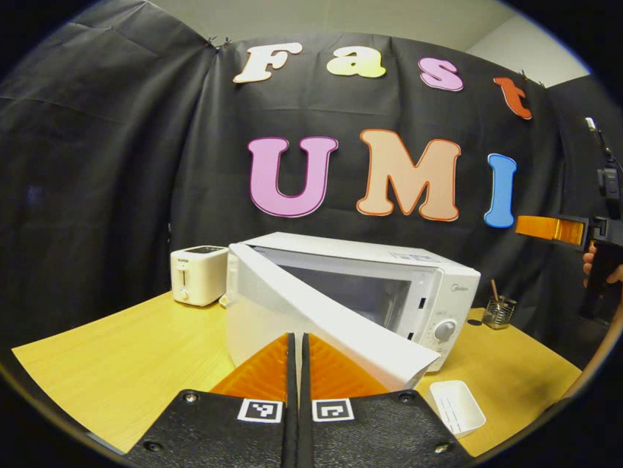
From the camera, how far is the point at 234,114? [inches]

Roughly 30.3 inches.

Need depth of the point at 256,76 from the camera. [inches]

Estimated at 30.0 inches.

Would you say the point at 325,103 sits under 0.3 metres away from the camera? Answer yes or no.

No.

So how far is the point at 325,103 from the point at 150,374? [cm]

Straight line: 94.2 centimetres.

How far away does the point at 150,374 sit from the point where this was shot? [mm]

Around 248 millimetres.

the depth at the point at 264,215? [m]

The depth is 0.748 metres.

